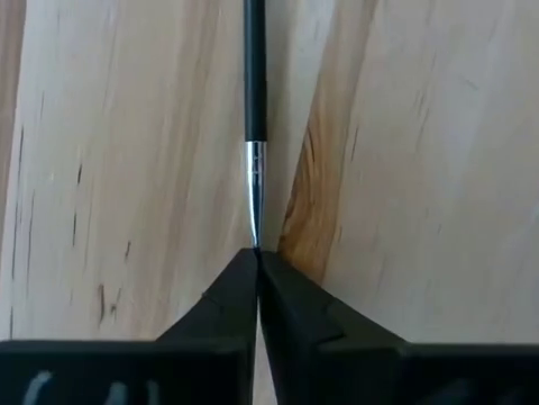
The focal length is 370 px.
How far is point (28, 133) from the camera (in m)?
0.102
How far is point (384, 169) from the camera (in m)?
0.091
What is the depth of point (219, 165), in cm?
9.6
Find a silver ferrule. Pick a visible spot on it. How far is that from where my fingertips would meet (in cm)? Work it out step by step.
Where the fingertips would meet: at (263, 269), depth: about 11.0 cm
Silver ferrule: at (255, 150), depth: about 9.2 cm
Ahead = object depth - fingertip depth = 9.2 - 11.0 = -1.8 cm
Right of the fingertips: about -0.3 cm
Down from the fingertips: about -3.3 cm
Straight-line distance = sqrt(ahead^2 + right^2 + down^2) = sqrt((-1.8)^2 + (-0.3)^2 + (-3.3)^2) = 3.8 cm
